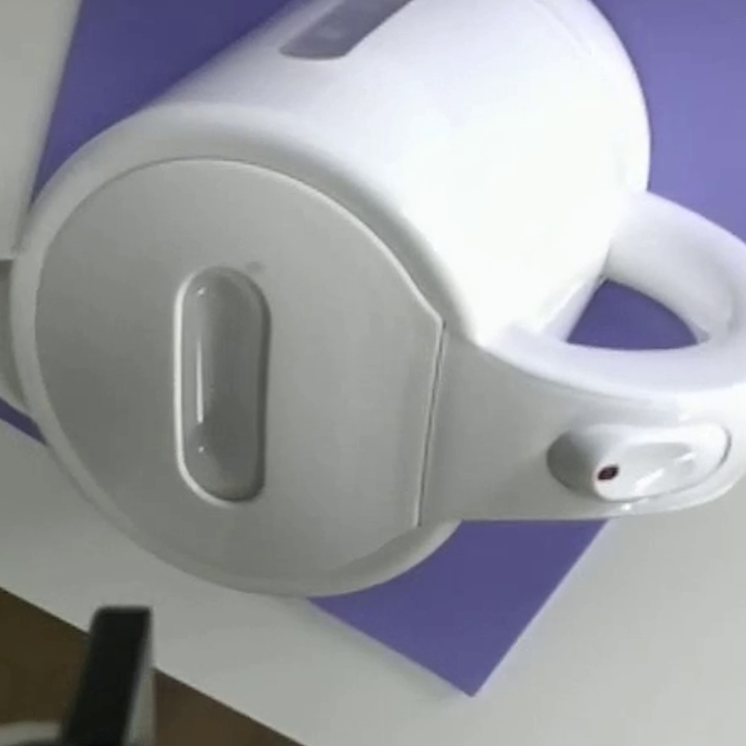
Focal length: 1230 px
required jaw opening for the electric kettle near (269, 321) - 12 centimeters
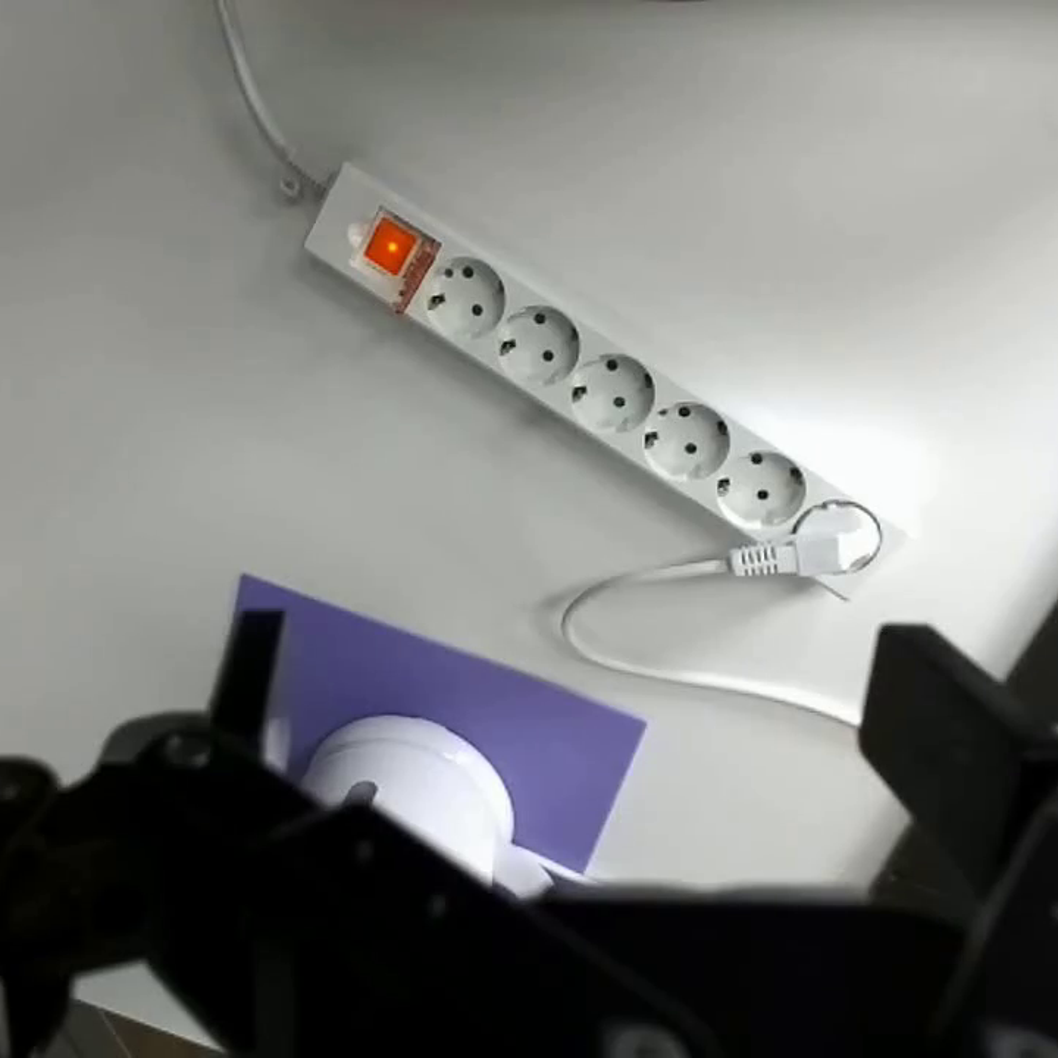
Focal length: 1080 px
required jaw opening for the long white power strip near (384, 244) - 4 centimeters
